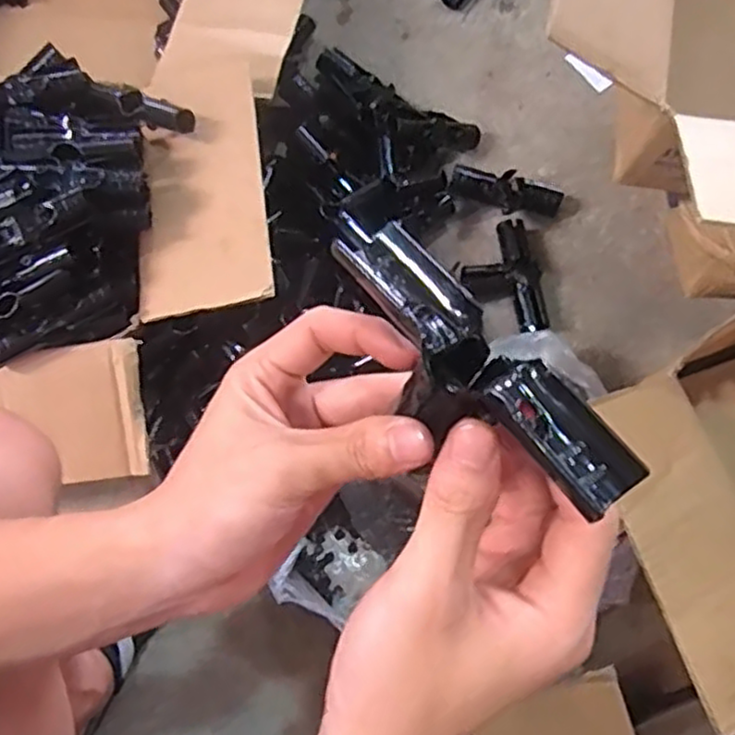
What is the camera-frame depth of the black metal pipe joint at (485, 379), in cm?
25.6
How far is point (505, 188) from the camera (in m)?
0.809
